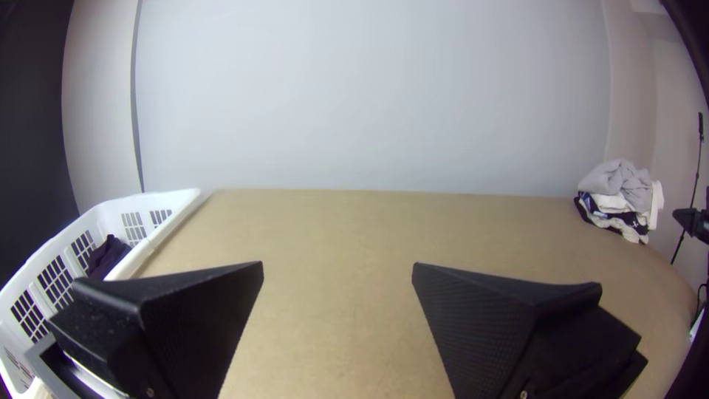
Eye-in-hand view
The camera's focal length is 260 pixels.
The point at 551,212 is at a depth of 48.7 cm.
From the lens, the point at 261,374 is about 17.0 cm away.
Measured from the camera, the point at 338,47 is 53.5 cm away.
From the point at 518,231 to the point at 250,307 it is 49.2 cm.
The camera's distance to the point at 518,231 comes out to 39.9 cm.
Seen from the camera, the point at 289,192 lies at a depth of 54.6 cm.
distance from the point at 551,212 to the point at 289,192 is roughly 66.2 cm
